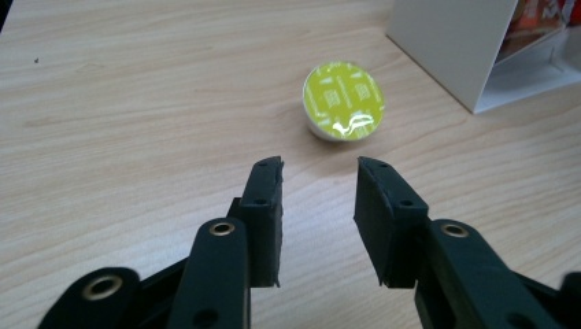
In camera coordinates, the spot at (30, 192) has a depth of 17.5 cm.
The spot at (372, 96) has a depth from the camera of 18.6 cm.
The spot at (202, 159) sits 19.5 cm from the camera.
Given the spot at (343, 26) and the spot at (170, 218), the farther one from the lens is the spot at (343, 26).
